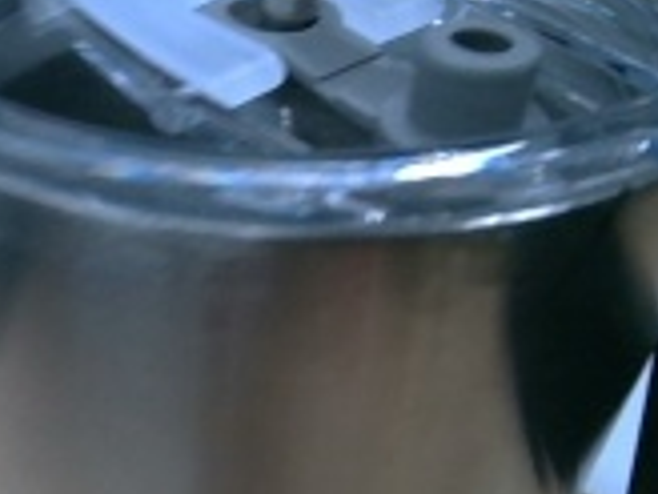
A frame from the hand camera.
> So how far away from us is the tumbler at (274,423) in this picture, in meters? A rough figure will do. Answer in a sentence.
Along the camera's viewing axis, the tumbler at (274,423) is 0.08 meters out.
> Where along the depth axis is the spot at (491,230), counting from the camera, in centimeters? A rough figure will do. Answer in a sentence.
The spot at (491,230) sits 6 centimeters from the camera.
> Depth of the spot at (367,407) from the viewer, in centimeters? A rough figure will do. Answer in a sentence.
The distance from the camera to the spot at (367,407) is 7 centimeters.
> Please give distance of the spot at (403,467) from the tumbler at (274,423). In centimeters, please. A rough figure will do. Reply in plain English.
Straight-line distance, the spot at (403,467) to the tumbler at (274,423): 1 centimeter.
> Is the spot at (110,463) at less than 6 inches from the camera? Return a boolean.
True
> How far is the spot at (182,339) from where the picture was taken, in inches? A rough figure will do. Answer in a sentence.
From the viewpoint of this photo, the spot at (182,339) is 3 inches away.
